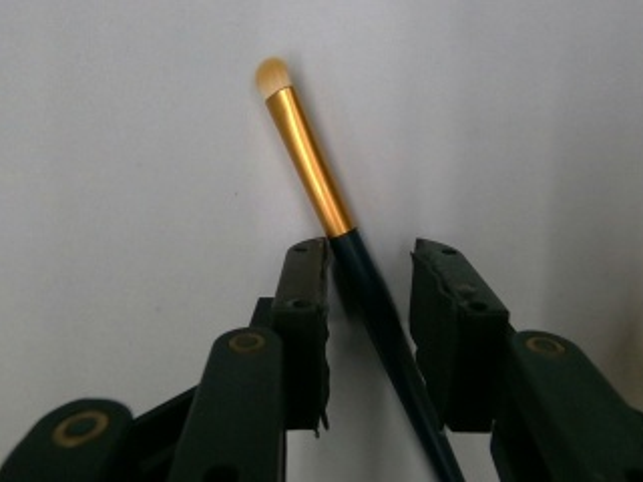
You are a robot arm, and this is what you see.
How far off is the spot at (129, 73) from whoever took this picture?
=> ~10.3 cm
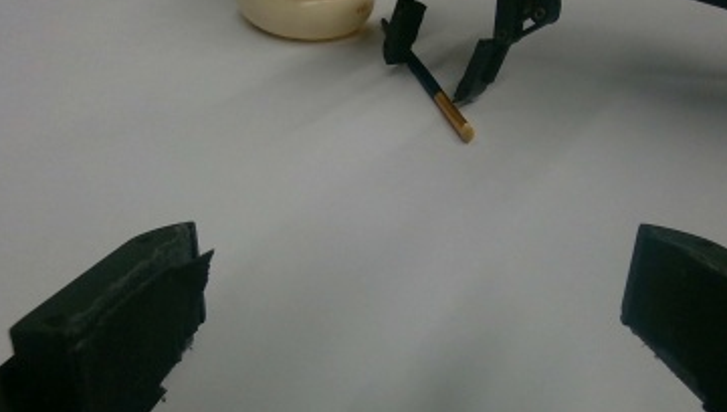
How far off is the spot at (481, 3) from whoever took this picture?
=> ~40.5 cm
